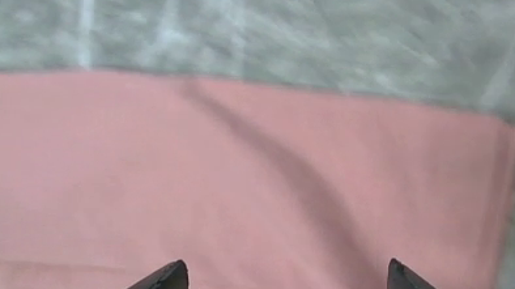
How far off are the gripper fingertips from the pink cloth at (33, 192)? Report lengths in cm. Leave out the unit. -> 26.2
